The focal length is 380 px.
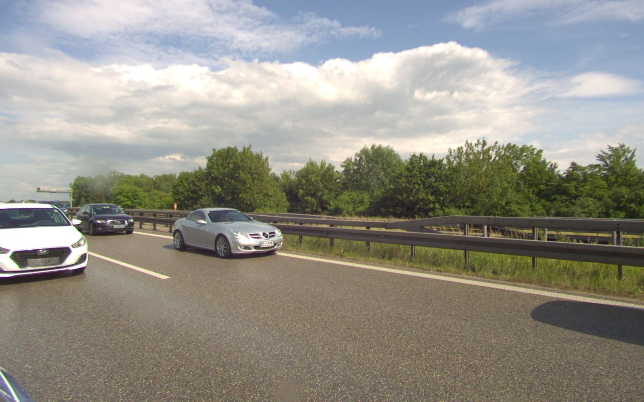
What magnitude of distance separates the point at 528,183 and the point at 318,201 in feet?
75.1

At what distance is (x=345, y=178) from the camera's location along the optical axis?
55822 millimetres

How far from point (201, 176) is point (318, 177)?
90.7ft

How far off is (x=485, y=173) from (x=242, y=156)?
1472 inches

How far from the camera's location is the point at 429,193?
3601cm

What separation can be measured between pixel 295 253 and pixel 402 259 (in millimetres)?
3216

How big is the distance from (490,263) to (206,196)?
6169 centimetres

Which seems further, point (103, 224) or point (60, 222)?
point (103, 224)

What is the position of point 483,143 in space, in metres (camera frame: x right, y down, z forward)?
(14.87, -5.16, 35.61)

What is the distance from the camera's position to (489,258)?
8.34 meters

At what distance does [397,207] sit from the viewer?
39712 mm

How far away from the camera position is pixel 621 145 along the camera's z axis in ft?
124

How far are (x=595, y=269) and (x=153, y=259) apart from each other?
9.87 metres

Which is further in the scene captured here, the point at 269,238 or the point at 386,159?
the point at 386,159

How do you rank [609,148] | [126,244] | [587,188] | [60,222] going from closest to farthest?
[60,222] → [126,244] → [587,188] → [609,148]

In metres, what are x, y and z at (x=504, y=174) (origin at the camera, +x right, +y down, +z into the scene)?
(17.15, -2.41, 36.49)

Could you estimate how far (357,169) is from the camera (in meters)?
47.6

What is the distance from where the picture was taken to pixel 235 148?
67628 mm

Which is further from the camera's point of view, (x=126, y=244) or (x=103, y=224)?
(x=103, y=224)

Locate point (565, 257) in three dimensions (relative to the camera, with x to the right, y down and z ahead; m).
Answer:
(4.27, 0.97, 6.89)

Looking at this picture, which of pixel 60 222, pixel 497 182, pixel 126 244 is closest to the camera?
pixel 60 222

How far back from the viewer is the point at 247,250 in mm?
10092

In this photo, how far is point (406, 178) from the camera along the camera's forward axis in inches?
1440
